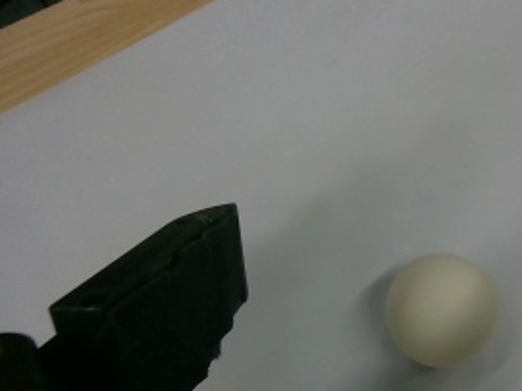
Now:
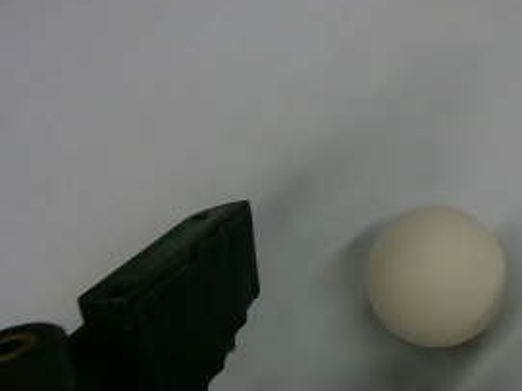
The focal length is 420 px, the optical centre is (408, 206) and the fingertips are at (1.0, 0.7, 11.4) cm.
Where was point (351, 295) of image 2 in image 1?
[371, 330]
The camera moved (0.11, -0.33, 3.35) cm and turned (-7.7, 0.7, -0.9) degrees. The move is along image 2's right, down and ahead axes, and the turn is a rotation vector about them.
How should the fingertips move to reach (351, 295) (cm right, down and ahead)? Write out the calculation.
Match in image 1: (371, 330)
Lens distortion: small
Without the rotation = (371, 330) rotated by (7.7, -0.7, 0.9) degrees = (366, 270)
Shift in y = 270 - 295 = -25 px
Pixels from centre = 270 - 206 = 64 px
Depth = (focal length * move down - pixels from centre * move ahead) / shift = (420 * (-0.33) - 64 * 3.35) / (-25) = (-138.6 - 214.4) / (-25) = -353 / (-25) = 14.1 cm
Right of the camera = (x - centre x) * depth / focal length = (351 - 408) * 14.1 / 420 = -1.9 cm
Down from the camera = (y - centre y) * depth / focal length = (295 - 206) * 14.1 / 420 = 3.0 cm
From the fingertips = (right, down, depth) - fingertips = (-1.9, 3.0, 14.1) - (1.0, 0.7, 11.4) = (-2.9, 2.3, 2.7) cm
Would closing now pinch that exact spot? no
